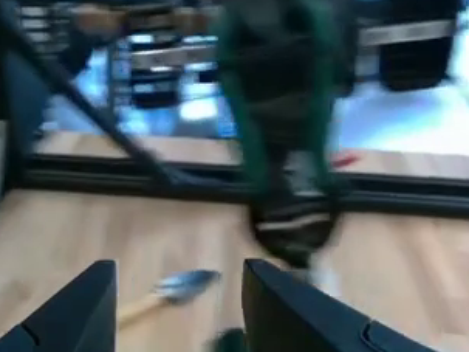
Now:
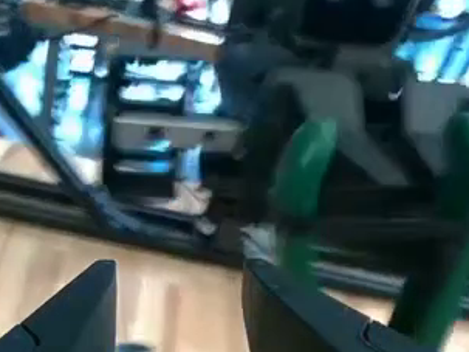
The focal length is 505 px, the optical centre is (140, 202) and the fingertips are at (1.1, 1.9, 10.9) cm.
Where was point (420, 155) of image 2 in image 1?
[316, 40]
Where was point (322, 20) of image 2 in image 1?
out of view
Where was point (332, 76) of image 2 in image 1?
out of view
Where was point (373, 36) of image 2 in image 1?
out of view
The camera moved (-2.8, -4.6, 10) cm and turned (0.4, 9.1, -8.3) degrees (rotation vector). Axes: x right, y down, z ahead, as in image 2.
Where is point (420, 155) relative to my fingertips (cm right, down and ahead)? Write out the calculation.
In image 1: (316, 40)
Lens distortion: small
With the camera's turn undone = (316, 40) rotated by (-0.4, -9.1, 8.3) degrees = (250, 71)
Shift in x = 250 - 420 = -170 px
Pixels from centre = 250 - 140 = 110 px
Depth = (focal length * move right - pixels from centre * move ahead) / shift = (505 * (-2.8) - 110 * 10) / (-170) = (-1414 - 1100) / (-170) = -2514 / (-170) = 14.8 cm
Right of the camera = (x - centre x) * depth / focal length = (420 - 140) * 14.8 / 505 = 8.2 cm
Down from the camera = (y - centre y) * depth / focal length = (155 - 202) * 14.8 / 505 = -1.4 cm
Offset = (right, down, depth) - fingertips = (8.2, -1.4, 14.8) - (1.1, 1.9, 10.9) = (7.1, -3.3, 3.9) cm
If I closed now, would that point be between the fingertips? no
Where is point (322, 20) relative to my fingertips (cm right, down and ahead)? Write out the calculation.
In image 1: out of view, so can't triangulate
Estimated depth ~ 18.6 cm
Right of the camera = (x - centre x) * depth / focal length = (322 - 140) * 18.6 / 505 = 6.7 cm
Down from the camera = (y - centre y) * depth / focal length = (20 - 202) * 18.6 / 505 = -6.7 cm
Offset = (right, down, depth) - fingertips = (6.7, -6.7, 18.6) - (1.1, 1.9, 10.9) = (5.6, -8.6, 7.7) cm
If I closed now, would that point be between the fingertips? no
